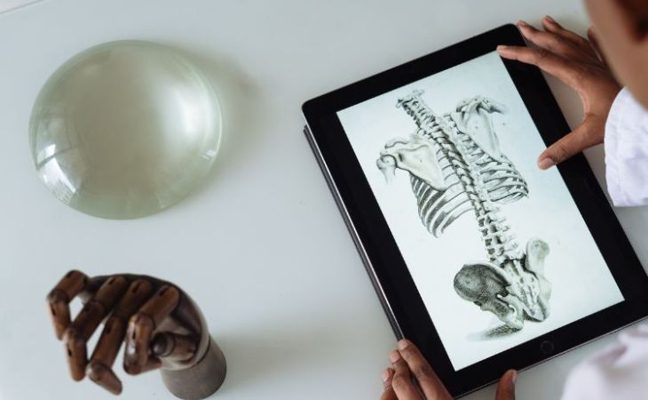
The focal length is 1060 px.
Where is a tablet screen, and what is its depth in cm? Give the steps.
Pixel: (478, 209)
Edges: (409, 84), (545, 332)
Span in the image = √((545 - 409)² + (332 - 84)²) = 283 px
Real span ≈ 26.1 cm
Distance from the camera = focal length × real span / span in the image = 1060 × 26.1 / 283 = 97.8 cm
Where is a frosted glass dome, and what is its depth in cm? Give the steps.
Pixel: (125, 130)
Edges: (33, 156), (217, 101)
Span in the image = √((217 - 33)² + (156 - 101)²) = 192 px
Real span ≈ 17.4 cm
Distance from the camera = focal length × real span / span in the image = 1060 × 17.4 / 192 = 96.1 cm
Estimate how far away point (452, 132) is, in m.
0.996
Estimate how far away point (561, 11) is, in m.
1.046
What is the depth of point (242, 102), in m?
1.010
